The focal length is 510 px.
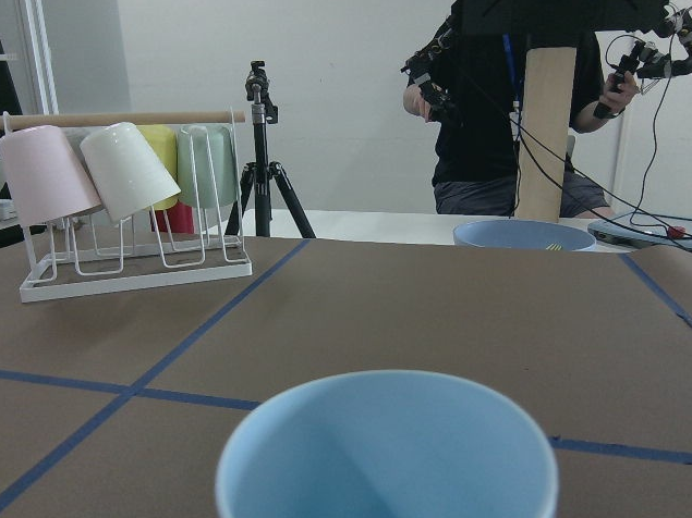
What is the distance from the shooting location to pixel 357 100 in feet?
7.936

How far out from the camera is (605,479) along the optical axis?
0.254 meters

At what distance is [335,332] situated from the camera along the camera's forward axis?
42.2 cm

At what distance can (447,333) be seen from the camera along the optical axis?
1.366 feet

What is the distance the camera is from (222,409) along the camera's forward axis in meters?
0.318

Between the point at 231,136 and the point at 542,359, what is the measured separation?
0.401 meters

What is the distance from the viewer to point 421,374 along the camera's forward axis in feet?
0.722

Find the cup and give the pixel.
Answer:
(389, 448)

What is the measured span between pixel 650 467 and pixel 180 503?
23.9 cm

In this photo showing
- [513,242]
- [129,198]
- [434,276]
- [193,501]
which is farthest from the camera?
[513,242]

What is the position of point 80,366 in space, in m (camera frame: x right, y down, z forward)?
(-0.196, 0.079, 0.373)

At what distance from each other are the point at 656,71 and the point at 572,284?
2.986 ft

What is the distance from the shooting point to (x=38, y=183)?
465 millimetres

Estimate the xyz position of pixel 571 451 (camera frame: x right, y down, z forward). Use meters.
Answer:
(0.123, 0.105, 0.276)

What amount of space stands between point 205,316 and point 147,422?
0.159 meters

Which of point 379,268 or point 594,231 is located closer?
point 379,268

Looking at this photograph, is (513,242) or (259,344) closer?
(259,344)

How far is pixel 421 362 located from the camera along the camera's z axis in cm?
37.1
